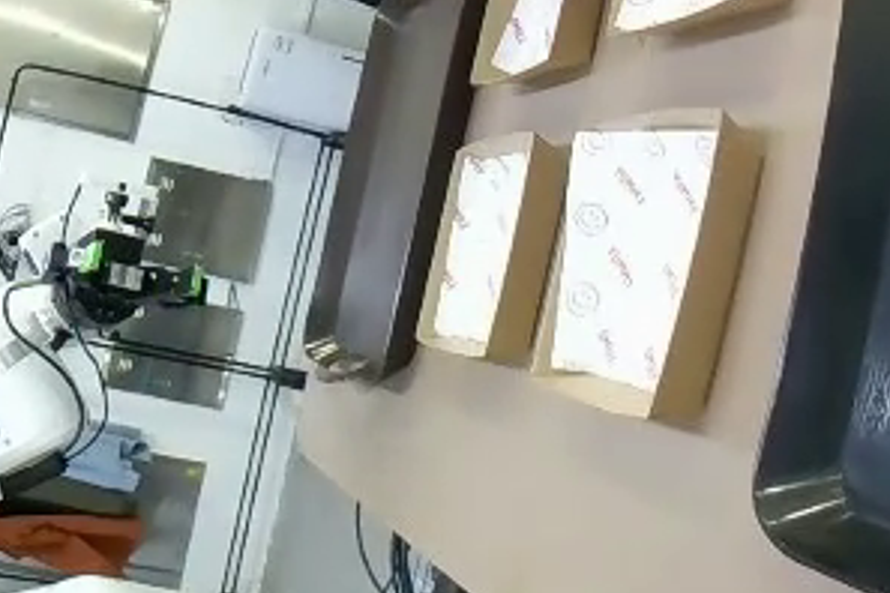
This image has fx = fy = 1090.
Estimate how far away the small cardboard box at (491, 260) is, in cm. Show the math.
Real size: about 14.6 cm
Edge pixels: (471, 354), (520, 135)
Apparent size = sqrt((520 - 471)^2 + (354 - 135)^2) = 224 px
Depth = focal length * real size / apparent size = 1090 * 14.6 / 224 = 71.0 cm
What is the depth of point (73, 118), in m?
3.962
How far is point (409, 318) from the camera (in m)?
0.852
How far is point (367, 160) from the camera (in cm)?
107.1
